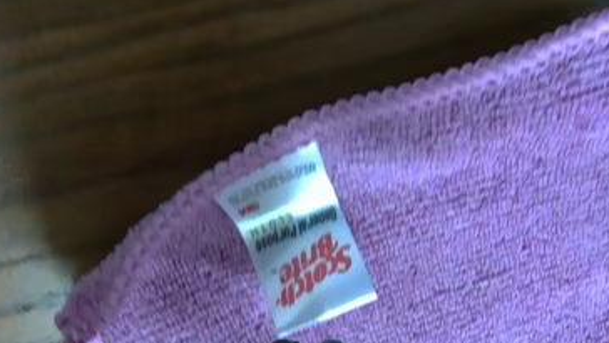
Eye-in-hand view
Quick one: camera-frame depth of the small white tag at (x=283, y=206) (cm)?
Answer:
10.4 centimeters
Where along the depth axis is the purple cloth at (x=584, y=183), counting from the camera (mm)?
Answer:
113 millimeters
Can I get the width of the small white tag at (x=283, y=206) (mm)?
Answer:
19 millimeters
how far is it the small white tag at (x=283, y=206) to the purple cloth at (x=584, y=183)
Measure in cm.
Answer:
6.3 centimeters
